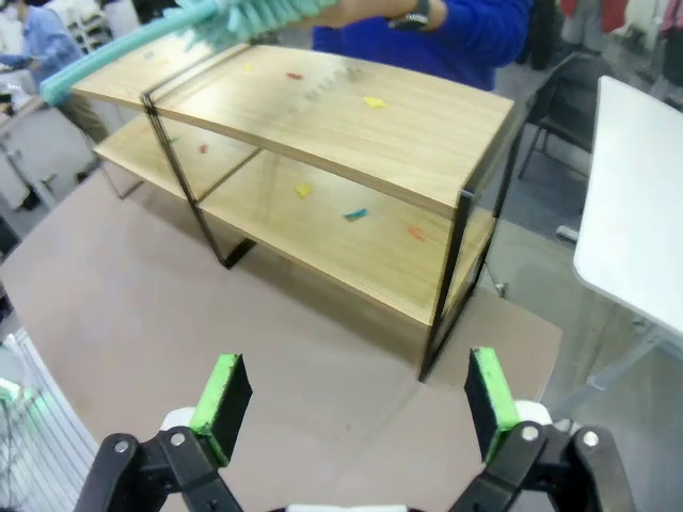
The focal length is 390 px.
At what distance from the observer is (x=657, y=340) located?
2.184ft

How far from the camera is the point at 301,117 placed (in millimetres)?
364

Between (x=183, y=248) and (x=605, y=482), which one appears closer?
(x=605, y=482)

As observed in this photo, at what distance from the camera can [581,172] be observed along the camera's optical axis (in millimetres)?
2061

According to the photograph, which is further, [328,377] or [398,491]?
[328,377]

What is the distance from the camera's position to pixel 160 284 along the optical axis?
681mm

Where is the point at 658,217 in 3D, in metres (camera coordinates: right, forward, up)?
(0.797, 0.732, 0.119)

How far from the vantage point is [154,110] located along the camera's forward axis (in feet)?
1.397

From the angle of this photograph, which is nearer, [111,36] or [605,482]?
[605,482]

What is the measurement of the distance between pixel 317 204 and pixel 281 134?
0.199 metres

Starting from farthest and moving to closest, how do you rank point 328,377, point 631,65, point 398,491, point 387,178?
point 631,65
point 328,377
point 398,491
point 387,178

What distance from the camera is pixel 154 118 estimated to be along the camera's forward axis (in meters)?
0.440

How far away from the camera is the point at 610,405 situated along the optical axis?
3.822ft

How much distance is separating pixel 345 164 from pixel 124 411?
0.531 m

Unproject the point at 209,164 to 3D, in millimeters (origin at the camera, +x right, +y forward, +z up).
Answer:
(-230, 632, 174)

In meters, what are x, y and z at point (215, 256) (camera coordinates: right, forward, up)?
(-0.242, 0.711, 0.015)

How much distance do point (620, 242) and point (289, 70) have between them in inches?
29.61

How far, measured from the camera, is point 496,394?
0.339 feet

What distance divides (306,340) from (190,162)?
0.376 m

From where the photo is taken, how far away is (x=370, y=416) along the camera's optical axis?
1.682ft

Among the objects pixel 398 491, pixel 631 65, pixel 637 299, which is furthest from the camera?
pixel 631 65

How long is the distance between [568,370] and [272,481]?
135.0cm

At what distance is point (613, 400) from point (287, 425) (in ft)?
4.416
